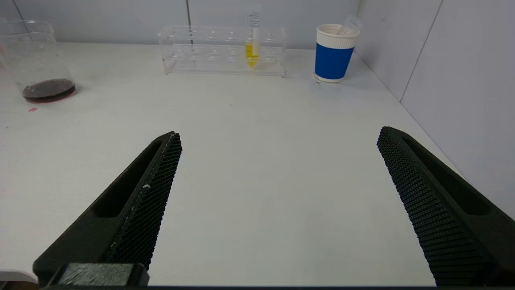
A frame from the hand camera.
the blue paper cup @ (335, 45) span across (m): 0.064
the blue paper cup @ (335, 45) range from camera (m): 0.454
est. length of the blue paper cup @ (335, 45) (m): 0.110
